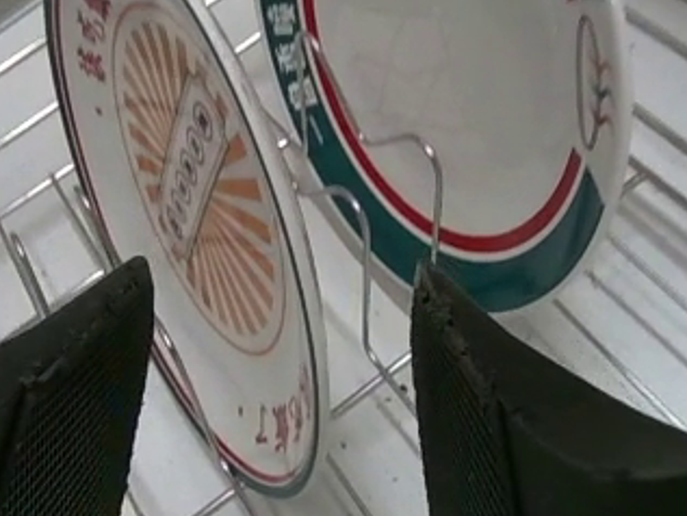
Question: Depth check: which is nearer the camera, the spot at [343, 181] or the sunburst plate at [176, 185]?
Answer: the sunburst plate at [176, 185]

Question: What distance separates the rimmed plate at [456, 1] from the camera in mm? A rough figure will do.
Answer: 243 millimeters

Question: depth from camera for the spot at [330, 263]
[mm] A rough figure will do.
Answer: 337 millimeters

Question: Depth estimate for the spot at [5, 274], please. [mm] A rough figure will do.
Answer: 374 millimeters

